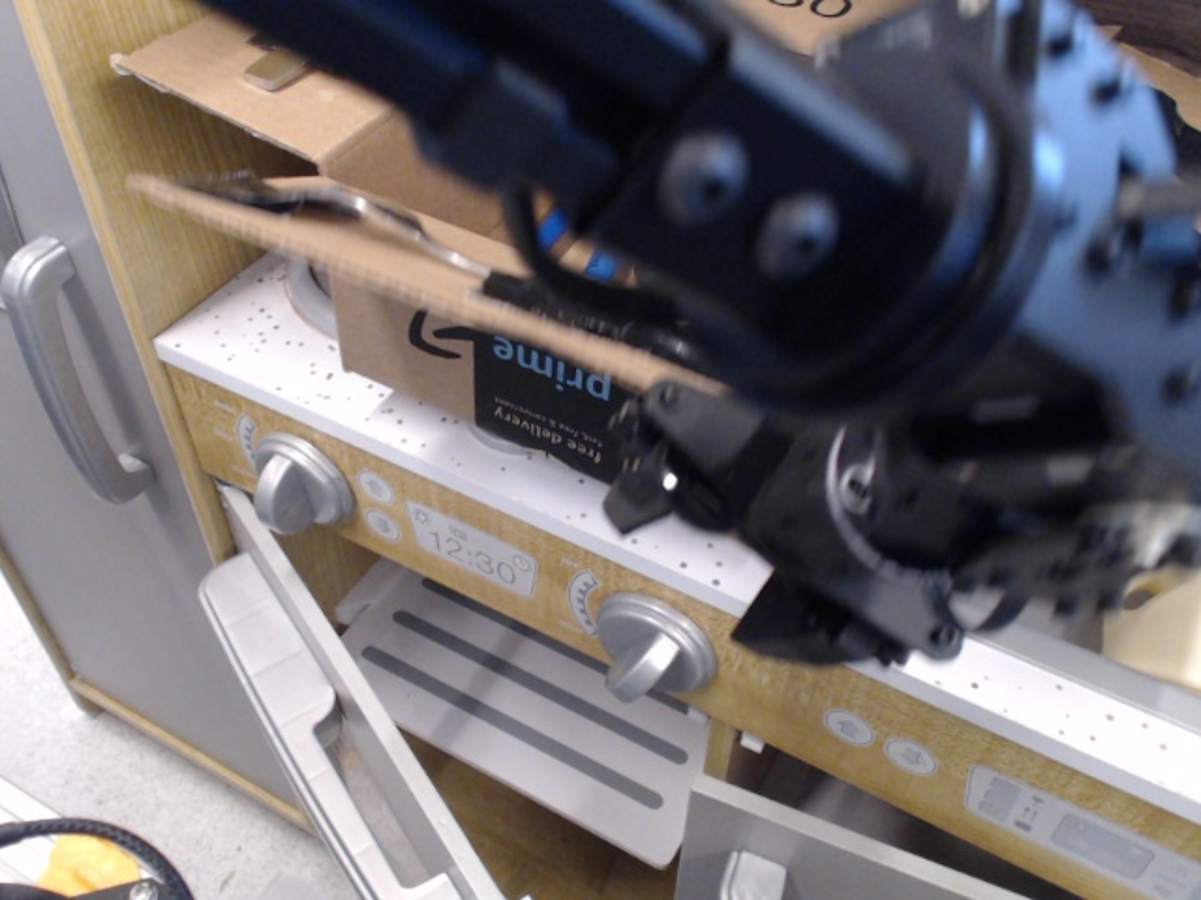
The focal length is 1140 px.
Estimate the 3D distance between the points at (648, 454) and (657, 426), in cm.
1.9
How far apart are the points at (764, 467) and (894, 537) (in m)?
0.058
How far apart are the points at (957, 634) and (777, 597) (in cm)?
6.2
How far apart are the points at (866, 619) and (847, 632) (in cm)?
0.6
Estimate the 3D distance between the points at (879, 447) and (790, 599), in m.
0.101
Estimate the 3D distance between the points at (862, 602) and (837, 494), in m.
0.058
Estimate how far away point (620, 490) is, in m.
0.297
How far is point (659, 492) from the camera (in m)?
0.285
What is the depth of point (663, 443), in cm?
28.4
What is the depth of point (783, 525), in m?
0.263
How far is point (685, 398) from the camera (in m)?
0.275
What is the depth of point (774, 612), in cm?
33.0
